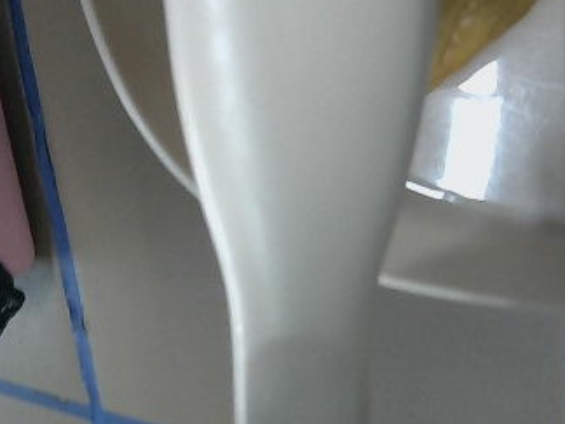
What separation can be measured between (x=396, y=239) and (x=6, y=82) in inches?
7.50

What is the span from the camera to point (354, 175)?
13.0cm

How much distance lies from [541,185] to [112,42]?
0.431 ft

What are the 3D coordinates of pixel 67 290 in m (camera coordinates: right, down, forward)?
(-0.102, 0.037, 0.377)

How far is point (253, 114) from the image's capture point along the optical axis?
0.418ft

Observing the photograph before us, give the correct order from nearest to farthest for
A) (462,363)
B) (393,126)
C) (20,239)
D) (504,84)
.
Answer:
(393,126)
(504,84)
(462,363)
(20,239)

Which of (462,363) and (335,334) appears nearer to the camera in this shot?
(335,334)

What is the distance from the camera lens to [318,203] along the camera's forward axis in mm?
130

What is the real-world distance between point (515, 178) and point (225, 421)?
0.17 meters

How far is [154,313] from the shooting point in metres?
0.35

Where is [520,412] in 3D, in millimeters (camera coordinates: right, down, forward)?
(80, 67, 273)

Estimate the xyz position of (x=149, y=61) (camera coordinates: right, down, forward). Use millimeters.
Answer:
(-34, -38, 206)

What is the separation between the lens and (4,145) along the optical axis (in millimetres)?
336

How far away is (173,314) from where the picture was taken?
345mm

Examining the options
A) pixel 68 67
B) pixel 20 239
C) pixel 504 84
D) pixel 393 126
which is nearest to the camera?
pixel 393 126

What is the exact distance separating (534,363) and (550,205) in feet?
0.18

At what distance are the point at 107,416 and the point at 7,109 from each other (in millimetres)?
156

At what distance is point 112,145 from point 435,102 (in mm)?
141

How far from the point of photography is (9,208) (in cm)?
34.3

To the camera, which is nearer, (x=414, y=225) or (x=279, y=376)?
(x=279, y=376)

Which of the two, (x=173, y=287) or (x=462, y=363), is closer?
(x=462, y=363)

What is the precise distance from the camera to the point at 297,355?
5.29 inches

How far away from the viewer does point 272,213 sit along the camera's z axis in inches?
5.14
